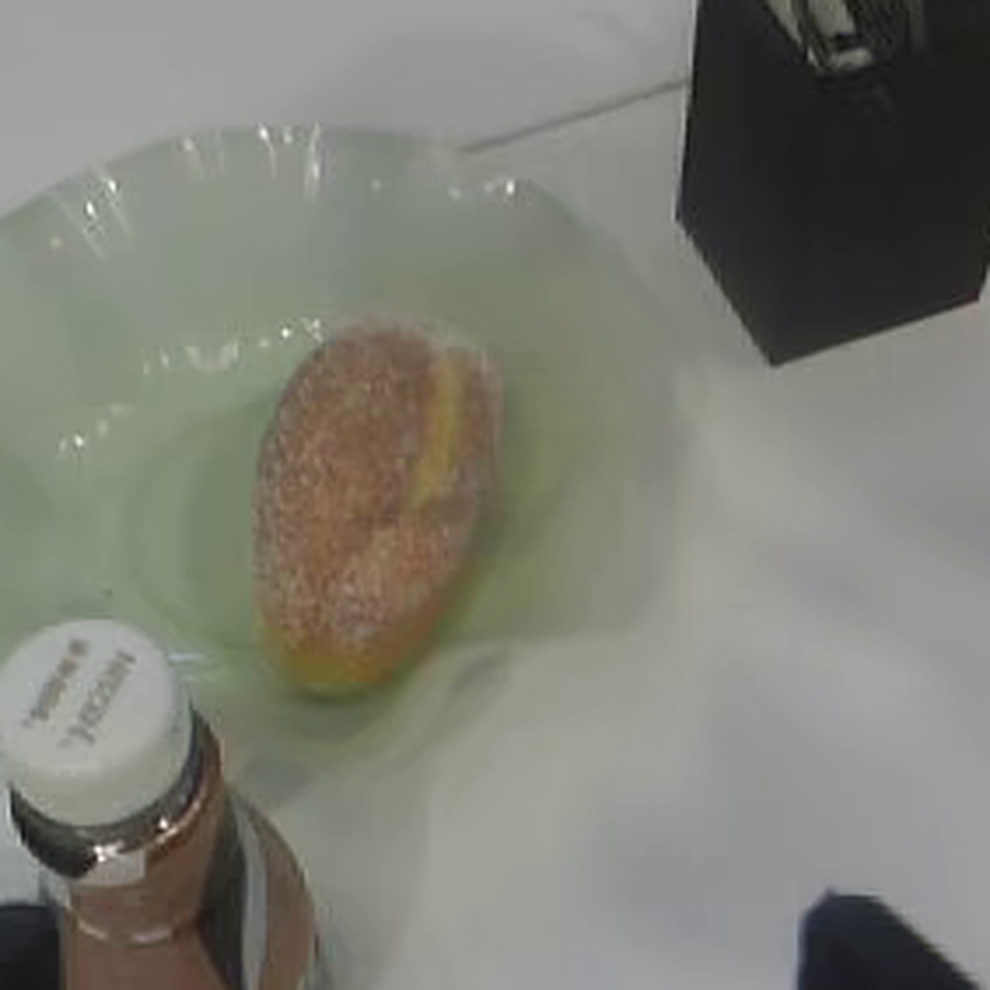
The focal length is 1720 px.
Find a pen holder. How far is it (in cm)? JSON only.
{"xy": [865, 124], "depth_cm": 45.5}
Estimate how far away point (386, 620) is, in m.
0.43
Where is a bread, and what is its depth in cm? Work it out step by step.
Location: (372, 498)
Edge pixels: (376, 323), (376, 687)
Span in pixels = 687 − 323 = 364 px
Physical span ≈ 9.7 cm
Depth = focal length × physical span ÷ span in pixels = 1720 × 9.7 ÷ 364 = 45.8 cm
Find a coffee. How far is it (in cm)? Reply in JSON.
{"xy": [155, 904], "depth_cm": 30.8}
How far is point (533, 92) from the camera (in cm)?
59.6
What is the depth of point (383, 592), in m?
0.43
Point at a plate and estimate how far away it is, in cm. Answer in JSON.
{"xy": [29, 383], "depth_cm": 49.9}
